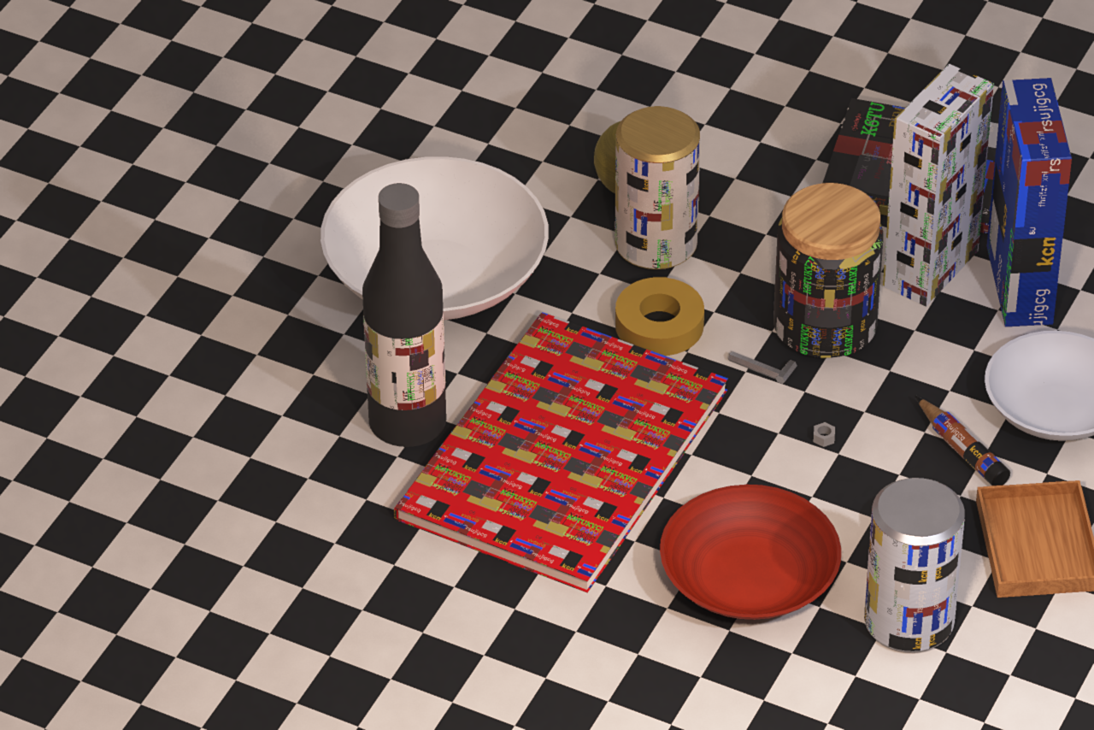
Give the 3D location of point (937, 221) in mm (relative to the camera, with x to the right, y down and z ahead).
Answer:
(303, -111, 3218)

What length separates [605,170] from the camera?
3.338 m

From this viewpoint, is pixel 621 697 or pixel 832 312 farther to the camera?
pixel 832 312

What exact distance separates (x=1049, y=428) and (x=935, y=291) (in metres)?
0.168

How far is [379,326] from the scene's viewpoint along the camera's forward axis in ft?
10.125

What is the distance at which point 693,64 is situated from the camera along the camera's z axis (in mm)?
3487

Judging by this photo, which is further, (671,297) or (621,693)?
(671,297)

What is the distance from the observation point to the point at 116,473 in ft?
10.332

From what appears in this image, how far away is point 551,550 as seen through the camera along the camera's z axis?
10.082 ft

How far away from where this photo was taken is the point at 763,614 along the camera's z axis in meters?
3.007

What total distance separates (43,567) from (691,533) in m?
0.483

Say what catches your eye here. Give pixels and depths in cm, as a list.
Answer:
- bottle (403, 328): 308.0 cm
- can (656, 187): 324.1 cm

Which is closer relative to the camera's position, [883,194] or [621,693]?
[621,693]

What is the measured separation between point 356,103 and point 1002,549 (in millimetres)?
713

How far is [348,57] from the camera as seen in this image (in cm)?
349.5

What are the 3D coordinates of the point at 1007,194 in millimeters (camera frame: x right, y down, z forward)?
(357, -132, 3211)

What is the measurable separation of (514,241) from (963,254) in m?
0.357

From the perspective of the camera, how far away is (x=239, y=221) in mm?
3350
